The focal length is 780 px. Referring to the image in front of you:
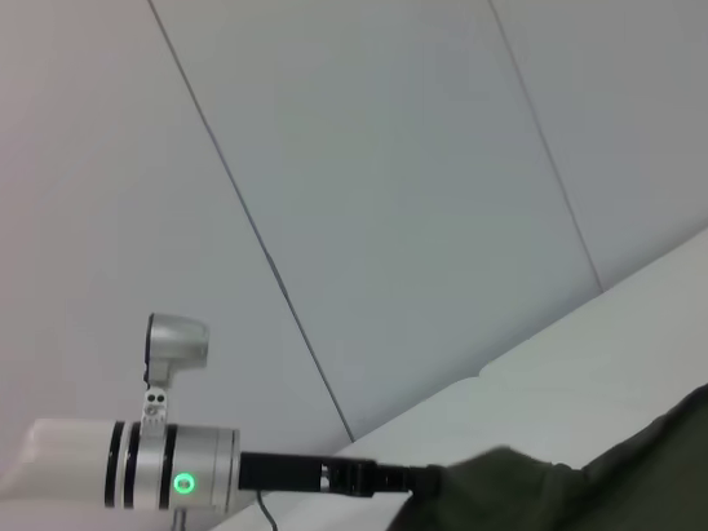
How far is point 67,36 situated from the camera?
78.1 cm

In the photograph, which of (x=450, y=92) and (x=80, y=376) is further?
(x=450, y=92)

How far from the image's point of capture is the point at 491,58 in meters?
0.95

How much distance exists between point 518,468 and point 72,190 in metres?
0.51

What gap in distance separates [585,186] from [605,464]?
53.9 cm

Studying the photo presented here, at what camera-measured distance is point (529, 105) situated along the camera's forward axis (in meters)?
0.98

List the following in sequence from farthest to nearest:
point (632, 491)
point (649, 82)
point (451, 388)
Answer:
point (649, 82), point (451, 388), point (632, 491)

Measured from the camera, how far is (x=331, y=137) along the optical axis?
0.88 meters

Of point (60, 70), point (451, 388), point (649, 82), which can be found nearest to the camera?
point (60, 70)

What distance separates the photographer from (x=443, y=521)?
555 millimetres

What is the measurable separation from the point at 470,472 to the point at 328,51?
1.661ft

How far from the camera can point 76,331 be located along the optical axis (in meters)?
0.79

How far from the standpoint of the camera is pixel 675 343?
73.9 centimetres

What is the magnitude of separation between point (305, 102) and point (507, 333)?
374 mm

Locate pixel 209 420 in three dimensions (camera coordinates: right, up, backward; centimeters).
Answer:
(-15.3, -16.6, -83.8)

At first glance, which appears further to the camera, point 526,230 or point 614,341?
point 526,230

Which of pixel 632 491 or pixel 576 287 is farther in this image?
pixel 576 287

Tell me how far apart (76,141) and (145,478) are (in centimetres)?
40.8

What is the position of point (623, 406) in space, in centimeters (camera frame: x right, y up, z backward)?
(22.8, -11.9, -65.8)

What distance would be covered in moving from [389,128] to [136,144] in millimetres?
282

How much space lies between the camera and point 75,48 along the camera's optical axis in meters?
0.78

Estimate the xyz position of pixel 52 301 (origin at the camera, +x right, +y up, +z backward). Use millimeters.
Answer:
(-296, -36, -781)

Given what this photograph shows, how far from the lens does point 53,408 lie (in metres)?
0.78
